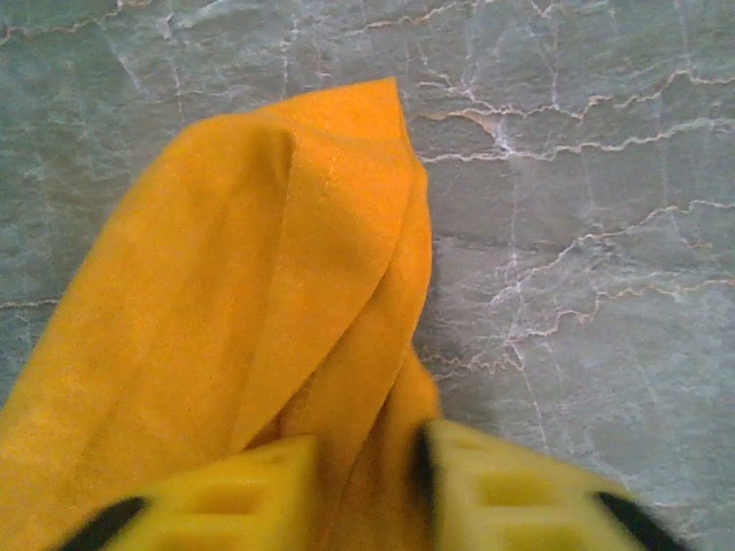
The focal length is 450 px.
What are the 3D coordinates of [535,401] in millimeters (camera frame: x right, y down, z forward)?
(38, 27, 98)

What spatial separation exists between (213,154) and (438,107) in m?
0.05

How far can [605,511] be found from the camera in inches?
2.26

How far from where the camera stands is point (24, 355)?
0.330ft

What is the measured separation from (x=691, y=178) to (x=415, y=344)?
7.1 cm

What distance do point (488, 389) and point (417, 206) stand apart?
0.141 ft

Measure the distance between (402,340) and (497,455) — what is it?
0.090 ft

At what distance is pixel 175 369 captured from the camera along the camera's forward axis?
0.09 meters

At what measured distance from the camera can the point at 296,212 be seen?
0.282 ft

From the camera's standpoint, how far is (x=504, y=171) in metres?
0.10

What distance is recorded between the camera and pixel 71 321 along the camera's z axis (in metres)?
0.09

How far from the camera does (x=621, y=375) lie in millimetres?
98

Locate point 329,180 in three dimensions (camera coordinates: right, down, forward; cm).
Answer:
(-0.6, -1.8, 8.5)

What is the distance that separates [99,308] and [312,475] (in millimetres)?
53

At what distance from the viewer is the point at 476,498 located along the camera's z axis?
62 millimetres

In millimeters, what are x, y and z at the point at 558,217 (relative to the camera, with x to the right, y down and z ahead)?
(43, -13, 99)

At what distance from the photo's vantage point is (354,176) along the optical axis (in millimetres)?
86

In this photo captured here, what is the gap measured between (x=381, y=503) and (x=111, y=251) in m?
0.07
